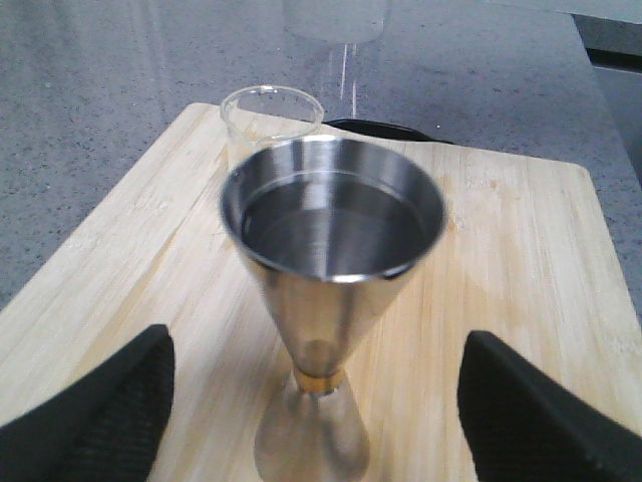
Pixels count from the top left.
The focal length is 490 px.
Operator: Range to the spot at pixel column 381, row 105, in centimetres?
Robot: 41.9
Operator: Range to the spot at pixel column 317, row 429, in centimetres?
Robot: 16.7
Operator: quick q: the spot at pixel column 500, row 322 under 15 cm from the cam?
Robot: No.
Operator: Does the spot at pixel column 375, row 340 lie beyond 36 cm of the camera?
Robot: No.
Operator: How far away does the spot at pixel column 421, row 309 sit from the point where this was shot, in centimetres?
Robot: 23.0
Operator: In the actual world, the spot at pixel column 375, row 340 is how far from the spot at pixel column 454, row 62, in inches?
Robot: 14.4
